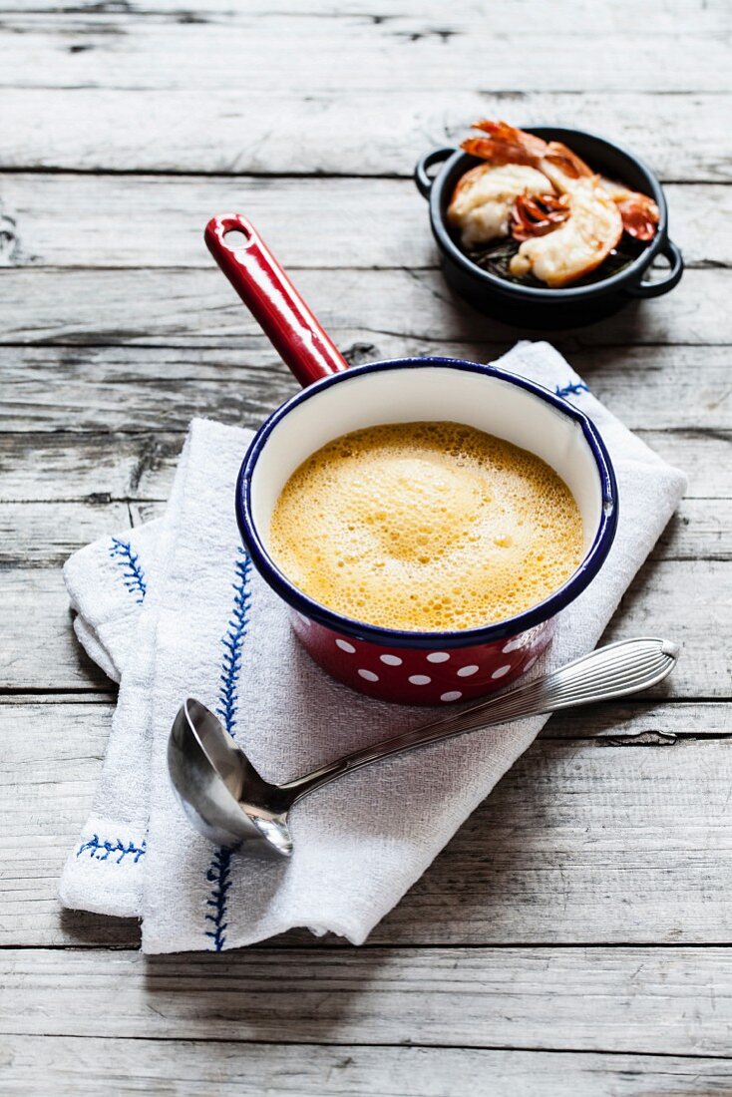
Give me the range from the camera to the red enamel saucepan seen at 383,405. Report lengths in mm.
652mm.
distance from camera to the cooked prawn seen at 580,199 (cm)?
75.3cm.
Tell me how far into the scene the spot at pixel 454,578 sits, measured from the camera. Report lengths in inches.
23.8in.
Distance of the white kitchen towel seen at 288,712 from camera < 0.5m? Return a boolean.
False
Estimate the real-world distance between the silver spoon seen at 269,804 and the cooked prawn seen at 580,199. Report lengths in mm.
307mm.
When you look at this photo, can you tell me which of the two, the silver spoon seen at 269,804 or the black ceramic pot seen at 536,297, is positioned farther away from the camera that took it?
The black ceramic pot.
